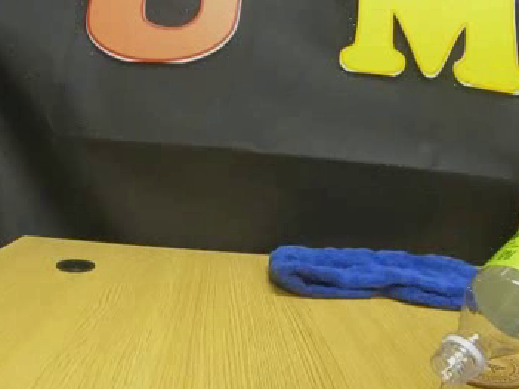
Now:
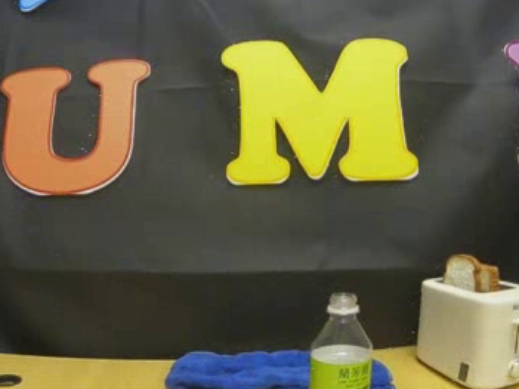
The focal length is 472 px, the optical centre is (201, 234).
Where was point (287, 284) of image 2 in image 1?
[389, 181]
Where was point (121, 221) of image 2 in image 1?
[219, 95]
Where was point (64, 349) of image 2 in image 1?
[132, 234]
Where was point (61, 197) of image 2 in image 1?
[151, 65]
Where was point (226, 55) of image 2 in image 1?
out of view
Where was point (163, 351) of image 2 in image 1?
[247, 243]
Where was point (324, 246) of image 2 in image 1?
[431, 146]
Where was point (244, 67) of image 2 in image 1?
out of view
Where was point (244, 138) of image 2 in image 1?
[361, 26]
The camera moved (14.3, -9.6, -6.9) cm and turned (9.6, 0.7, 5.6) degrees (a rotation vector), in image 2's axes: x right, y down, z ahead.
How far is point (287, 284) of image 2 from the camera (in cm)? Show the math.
Same point in image 1: (389, 181)
Lens distortion: too large to triangulate
Estimated depth ≈ 76.8 cm
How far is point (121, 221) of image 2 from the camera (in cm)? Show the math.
Same point in image 1: (219, 95)
Lens distortion: too large to triangulate
Estimated depth ≈ 81.2 cm
